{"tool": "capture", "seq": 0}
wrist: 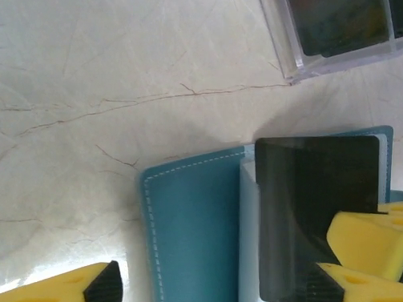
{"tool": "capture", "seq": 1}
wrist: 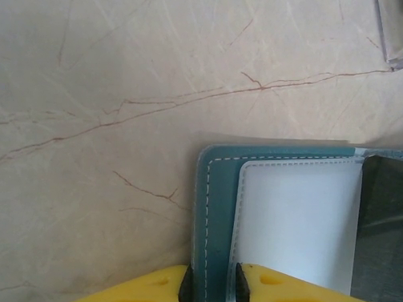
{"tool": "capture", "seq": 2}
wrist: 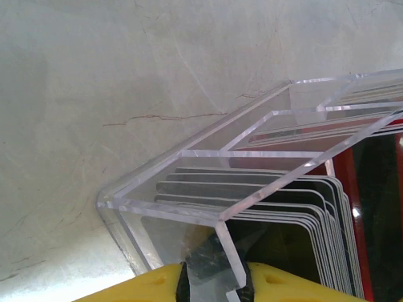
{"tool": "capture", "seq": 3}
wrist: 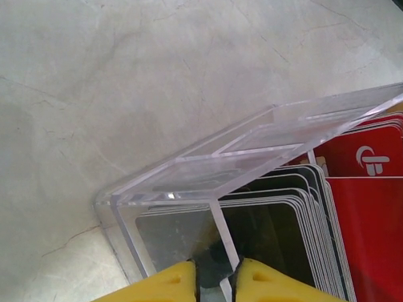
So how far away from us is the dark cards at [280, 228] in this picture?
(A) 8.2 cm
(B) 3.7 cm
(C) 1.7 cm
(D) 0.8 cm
A

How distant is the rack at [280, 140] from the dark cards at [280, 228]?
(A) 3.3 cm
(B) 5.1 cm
A

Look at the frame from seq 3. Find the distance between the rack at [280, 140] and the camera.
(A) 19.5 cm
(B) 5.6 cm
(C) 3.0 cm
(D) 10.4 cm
D

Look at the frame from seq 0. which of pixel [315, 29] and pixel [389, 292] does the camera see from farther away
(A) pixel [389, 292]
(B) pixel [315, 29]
B

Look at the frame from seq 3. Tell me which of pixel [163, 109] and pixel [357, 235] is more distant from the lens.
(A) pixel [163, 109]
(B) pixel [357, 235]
A

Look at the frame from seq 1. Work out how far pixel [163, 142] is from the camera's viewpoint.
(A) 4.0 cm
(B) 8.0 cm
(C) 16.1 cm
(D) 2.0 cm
B

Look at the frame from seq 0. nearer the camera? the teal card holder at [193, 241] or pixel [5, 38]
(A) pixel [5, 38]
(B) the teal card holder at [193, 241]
A

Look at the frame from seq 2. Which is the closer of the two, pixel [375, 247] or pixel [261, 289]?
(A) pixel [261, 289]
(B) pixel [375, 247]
A

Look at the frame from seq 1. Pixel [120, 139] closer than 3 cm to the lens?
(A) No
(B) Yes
A

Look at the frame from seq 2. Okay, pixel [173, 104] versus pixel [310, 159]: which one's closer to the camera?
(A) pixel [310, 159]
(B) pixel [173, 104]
A

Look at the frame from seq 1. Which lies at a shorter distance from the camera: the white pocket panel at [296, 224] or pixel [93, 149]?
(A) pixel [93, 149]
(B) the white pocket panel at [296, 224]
A

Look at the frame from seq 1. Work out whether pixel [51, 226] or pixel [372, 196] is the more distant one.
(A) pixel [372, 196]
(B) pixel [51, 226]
A

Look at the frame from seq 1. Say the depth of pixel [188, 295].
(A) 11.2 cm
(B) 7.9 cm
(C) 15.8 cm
B

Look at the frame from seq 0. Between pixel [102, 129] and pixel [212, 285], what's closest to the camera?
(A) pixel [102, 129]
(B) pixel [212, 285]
A

